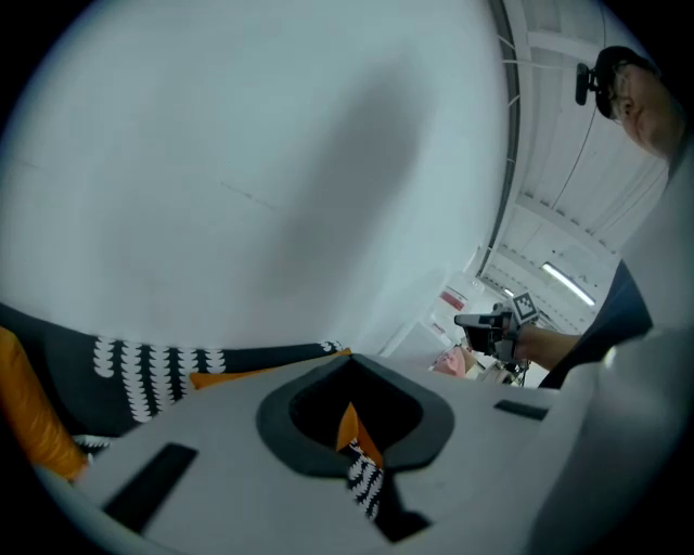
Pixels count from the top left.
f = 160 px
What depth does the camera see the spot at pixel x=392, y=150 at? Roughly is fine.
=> That's 33 cm.
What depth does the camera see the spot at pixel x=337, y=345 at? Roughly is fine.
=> That's 67 cm.
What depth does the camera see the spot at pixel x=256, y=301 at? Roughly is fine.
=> That's 34 cm.
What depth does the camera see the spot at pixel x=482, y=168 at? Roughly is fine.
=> That's 74 cm.
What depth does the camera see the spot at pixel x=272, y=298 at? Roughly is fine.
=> That's 37 cm.
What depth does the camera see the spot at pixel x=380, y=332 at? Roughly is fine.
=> That's 102 cm.
